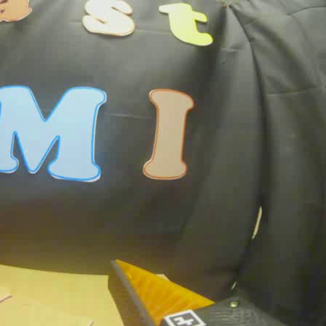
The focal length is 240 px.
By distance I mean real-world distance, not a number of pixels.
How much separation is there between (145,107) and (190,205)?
1.236 feet

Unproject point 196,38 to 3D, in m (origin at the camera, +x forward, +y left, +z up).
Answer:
(0.760, -0.180, 0.497)

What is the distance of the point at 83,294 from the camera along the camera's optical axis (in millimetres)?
524

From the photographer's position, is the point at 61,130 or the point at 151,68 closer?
the point at 61,130

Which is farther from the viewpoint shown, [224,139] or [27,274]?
[224,139]

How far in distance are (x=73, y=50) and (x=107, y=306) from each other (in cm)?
84.7

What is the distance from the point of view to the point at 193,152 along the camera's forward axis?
0.751 meters

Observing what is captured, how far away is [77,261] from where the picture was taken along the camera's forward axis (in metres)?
0.643

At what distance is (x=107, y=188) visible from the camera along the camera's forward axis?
65.6 cm

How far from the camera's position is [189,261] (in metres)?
0.754

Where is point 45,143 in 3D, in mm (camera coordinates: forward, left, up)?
(584, 319, 63)

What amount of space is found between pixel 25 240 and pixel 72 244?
0.465ft

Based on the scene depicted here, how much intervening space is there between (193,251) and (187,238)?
2.28 inches

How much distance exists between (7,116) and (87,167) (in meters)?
0.292

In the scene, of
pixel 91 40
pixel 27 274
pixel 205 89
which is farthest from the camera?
pixel 205 89

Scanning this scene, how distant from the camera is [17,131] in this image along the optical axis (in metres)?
0.557

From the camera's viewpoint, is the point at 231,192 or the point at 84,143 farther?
the point at 231,192

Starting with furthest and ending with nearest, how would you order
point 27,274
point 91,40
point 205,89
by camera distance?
1. point 205,89
2. point 91,40
3. point 27,274

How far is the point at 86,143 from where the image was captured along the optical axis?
0.623m

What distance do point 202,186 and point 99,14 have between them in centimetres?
74.4

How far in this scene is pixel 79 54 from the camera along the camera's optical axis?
634 mm

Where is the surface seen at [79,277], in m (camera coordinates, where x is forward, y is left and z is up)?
(0.613, 0.220, -0.402)

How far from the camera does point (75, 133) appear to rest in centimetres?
61.4
